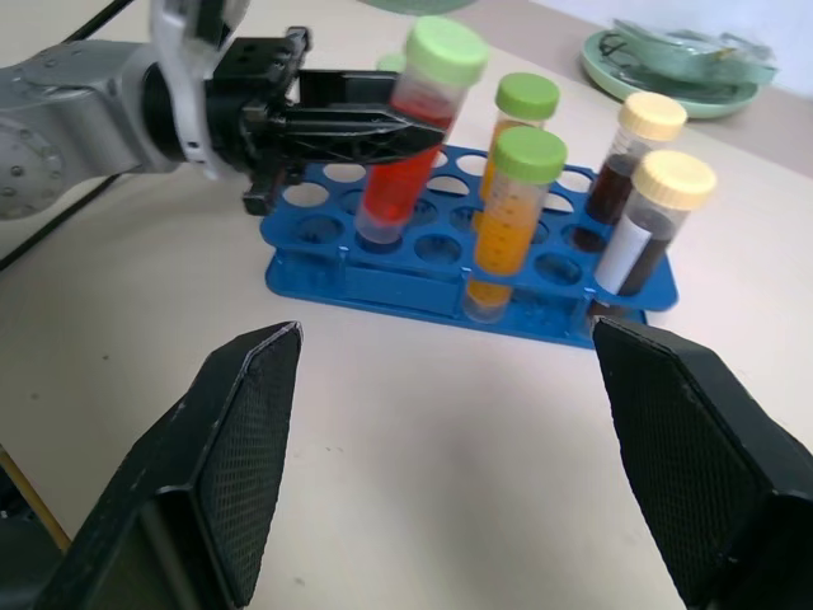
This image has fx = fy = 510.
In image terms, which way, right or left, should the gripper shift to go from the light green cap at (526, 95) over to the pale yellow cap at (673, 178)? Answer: right
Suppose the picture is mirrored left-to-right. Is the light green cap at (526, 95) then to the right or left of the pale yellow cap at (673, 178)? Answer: right
